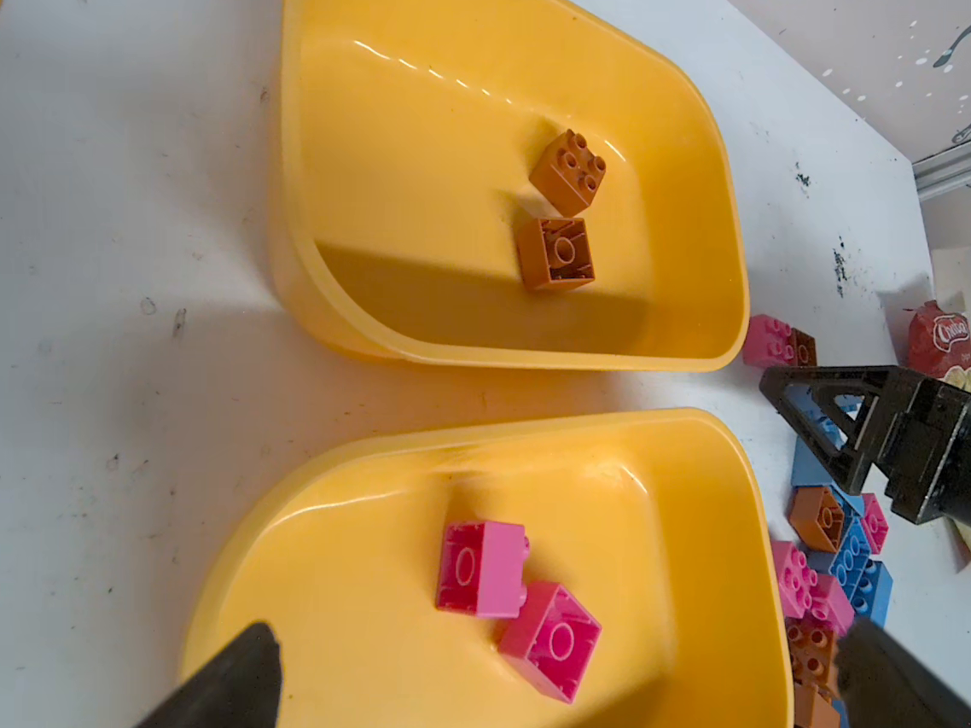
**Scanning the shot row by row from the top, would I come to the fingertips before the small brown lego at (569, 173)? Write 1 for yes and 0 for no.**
0

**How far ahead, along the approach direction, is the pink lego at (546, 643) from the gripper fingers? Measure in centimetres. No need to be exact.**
9

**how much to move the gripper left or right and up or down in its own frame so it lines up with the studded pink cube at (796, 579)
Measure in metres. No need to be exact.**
0.15 right / 0.21 down

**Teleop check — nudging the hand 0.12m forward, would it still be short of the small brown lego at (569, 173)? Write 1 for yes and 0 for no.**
1

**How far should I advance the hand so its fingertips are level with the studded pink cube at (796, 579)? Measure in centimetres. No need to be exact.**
19

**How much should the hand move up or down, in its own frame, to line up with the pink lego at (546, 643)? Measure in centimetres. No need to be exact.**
13 down

